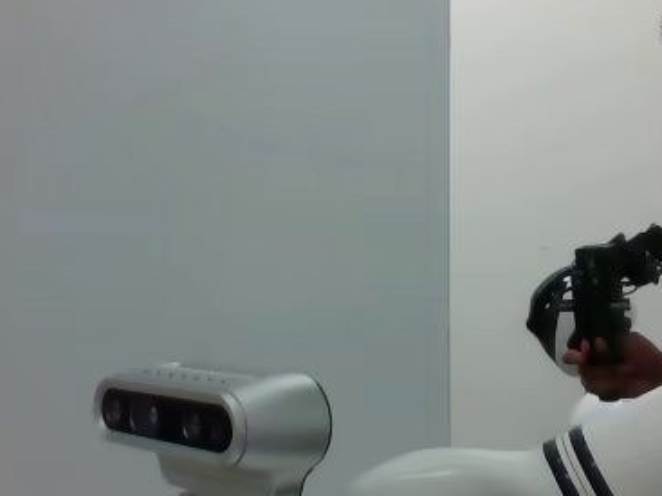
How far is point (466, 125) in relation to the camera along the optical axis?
301.0cm

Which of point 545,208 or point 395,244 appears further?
point 545,208

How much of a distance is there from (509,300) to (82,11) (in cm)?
214.1

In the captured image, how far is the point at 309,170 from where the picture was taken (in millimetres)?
825

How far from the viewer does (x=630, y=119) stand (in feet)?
9.682

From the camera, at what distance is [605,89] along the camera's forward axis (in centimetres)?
297.9

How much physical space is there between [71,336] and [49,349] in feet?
0.063

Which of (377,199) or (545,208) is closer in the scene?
(377,199)

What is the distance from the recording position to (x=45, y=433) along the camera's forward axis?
0.803 meters

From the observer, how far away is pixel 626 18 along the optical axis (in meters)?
3.017

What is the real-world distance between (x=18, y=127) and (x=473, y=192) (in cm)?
219.9

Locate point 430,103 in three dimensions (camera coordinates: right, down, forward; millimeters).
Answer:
(72, -106, 824)

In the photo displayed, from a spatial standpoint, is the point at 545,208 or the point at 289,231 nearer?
the point at 289,231

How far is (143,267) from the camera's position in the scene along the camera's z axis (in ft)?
2.699

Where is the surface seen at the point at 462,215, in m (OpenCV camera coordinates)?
(0.346, -0.085, 2.953)

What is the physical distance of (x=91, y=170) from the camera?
842 millimetres

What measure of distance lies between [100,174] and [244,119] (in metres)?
0.119

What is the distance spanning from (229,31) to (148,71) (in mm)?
70

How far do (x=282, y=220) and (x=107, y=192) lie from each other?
139mm

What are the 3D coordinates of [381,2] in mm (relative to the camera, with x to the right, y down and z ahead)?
(37, -185, 844)

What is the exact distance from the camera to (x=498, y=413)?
9.212 ft
